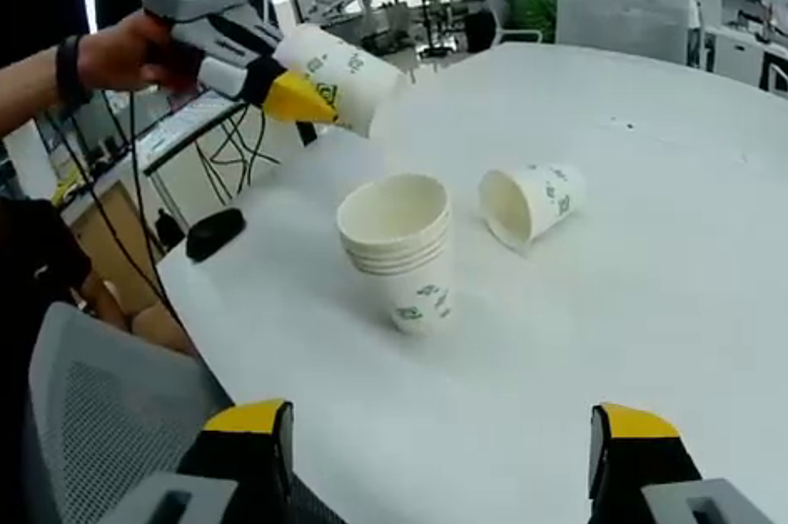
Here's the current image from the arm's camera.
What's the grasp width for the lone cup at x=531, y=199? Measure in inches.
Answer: Approximately 2.5 in
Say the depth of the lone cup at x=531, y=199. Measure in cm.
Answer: Approximately 29.2 cm
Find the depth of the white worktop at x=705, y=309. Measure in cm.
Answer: Approximately 22.9 cm
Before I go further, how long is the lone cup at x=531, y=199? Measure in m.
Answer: Approximately 0.103 m
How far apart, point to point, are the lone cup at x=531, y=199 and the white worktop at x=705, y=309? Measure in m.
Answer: Approximately 0.184 m
